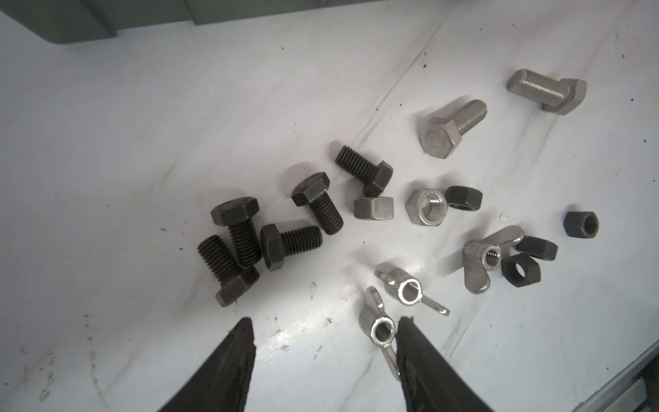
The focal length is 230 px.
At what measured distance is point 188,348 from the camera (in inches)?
5.19

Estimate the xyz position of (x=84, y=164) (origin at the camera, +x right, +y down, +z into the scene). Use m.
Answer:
(-0.126, -0.017, 0.120)

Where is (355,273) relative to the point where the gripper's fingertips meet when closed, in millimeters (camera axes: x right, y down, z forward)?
(21, -4, 62)

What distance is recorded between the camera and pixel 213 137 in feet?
0.44

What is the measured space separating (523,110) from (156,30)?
0.27m

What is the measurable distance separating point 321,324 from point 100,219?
13.7cm

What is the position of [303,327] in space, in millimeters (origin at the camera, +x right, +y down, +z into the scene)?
(-14, 76, 147)

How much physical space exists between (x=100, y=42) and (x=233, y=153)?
0.277 ft

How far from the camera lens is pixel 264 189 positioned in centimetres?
14.1

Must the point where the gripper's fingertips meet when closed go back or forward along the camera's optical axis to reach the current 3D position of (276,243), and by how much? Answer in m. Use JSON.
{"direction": "forward", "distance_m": 0.028}

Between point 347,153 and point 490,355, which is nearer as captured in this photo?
point 347,153

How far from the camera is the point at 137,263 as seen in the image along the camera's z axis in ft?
0.41

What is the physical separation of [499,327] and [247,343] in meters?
0.20

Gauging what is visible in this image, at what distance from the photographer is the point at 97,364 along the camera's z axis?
0.12 metres

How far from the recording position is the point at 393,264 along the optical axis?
0.16m

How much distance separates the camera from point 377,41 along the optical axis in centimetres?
15.9

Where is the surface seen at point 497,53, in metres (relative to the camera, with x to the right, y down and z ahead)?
(0.137, -0.109, 0.184)

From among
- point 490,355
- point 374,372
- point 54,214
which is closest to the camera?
point 54,214

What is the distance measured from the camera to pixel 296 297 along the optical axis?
5.76 inches

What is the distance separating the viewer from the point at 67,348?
0.390 feet

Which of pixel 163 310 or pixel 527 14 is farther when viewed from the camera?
pixel 527 14

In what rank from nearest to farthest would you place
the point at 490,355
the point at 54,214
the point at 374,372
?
1. the point at 54,214
2. the point at 374,372
3. the point at 490,355

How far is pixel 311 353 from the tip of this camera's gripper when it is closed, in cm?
6.9

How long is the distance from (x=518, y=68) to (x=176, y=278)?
0.29 m

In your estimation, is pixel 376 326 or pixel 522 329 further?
pixel 522 329

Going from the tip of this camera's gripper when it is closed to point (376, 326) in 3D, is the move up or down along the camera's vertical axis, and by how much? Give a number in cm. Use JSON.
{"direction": "down", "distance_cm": 2.2}

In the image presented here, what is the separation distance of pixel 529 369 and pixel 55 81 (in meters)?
0.37
